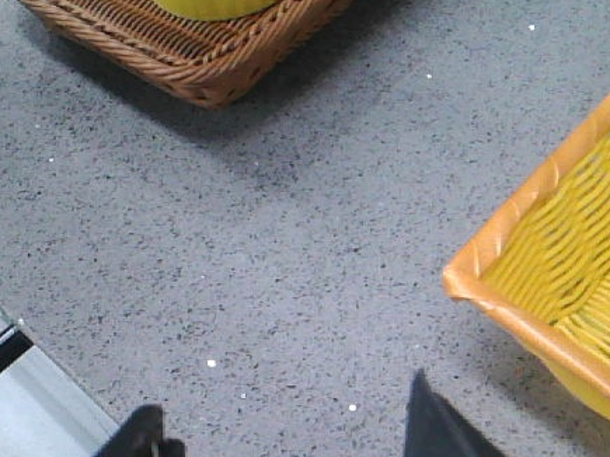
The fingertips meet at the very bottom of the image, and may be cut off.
Would moving the gripper 20 inches in its pointing direction leave it still before the yellow basket at pixel (599,264)?
1: Yes
2: No
2
Exercise: find the lateral displacement from the fingertips to the yellow basket at pixel (599,264).
1: right 5.8 inches
2: left 5.8 inches
1
